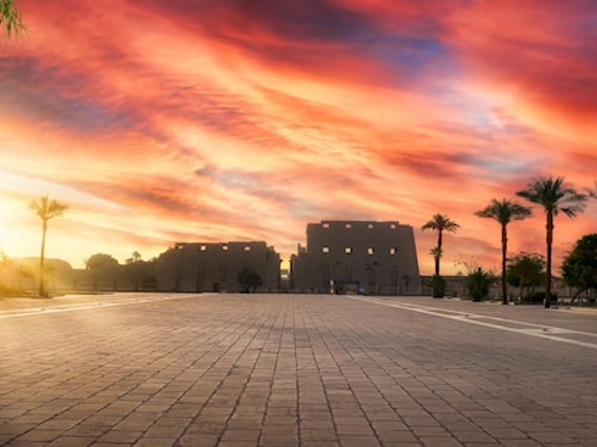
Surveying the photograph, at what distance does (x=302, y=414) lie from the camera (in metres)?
6.48

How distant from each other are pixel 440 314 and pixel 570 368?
20418 mm

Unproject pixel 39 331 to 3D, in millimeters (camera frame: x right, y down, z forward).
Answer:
(-6206, 2588, 16148)

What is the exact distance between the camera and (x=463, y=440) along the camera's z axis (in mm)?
5582

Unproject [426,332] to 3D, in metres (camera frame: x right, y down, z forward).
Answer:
(3.32, 2.84, 18.06)

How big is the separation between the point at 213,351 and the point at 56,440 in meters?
7.02

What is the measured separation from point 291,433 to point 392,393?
2.50 metres

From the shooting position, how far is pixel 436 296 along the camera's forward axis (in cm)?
7640

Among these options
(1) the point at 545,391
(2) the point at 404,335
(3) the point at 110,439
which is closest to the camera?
(3) the point at 110,439

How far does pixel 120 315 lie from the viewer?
2448 cm

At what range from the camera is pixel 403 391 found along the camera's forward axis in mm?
8021

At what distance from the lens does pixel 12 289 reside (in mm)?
60440

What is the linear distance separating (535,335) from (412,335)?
11.8 feet

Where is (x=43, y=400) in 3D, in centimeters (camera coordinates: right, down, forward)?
(-263, 183, 696)

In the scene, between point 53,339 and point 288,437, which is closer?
point 288,437

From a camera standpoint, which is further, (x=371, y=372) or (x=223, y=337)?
(x=223, y=337)

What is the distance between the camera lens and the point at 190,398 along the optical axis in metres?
7.23

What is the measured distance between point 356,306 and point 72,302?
16371 mm

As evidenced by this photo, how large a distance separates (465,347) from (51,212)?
46.8m

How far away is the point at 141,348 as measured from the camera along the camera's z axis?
12.5m

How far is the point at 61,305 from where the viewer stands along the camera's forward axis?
111 feet

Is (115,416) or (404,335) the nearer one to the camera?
(115,416)

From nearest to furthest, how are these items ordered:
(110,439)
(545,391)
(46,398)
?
(110,439)
(46,398)
(545,391)
